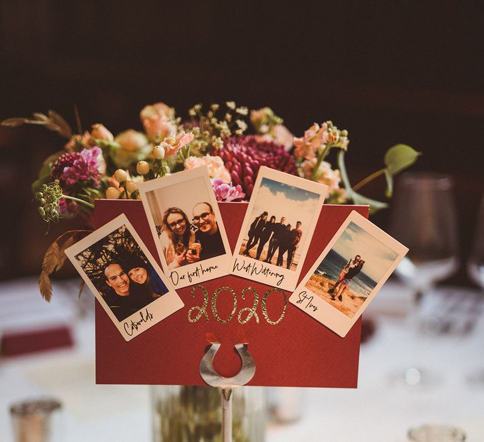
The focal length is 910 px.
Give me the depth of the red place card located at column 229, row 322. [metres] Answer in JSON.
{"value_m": 0.693}
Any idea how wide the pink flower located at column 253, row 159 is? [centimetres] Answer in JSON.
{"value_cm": 6.3}
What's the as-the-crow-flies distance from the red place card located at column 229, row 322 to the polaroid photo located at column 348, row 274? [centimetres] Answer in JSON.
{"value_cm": 9.8}
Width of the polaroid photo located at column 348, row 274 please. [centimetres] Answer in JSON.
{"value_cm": 5.1}
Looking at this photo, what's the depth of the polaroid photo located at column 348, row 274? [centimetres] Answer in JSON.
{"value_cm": 68.9}
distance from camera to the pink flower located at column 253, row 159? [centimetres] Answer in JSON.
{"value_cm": 72.6}
